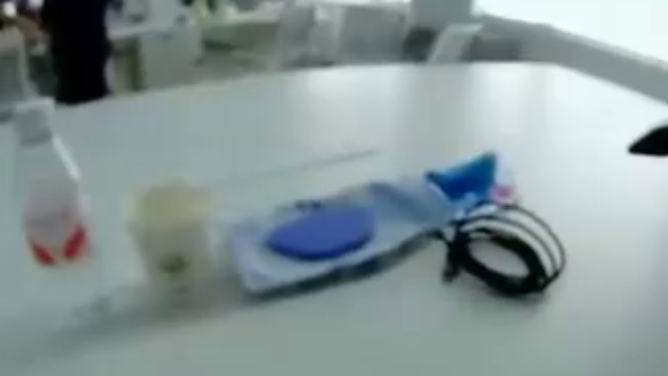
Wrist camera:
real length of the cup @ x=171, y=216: 8.9 cm.
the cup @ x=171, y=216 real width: 5.6 cm.
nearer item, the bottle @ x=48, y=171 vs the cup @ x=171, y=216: The bottle.
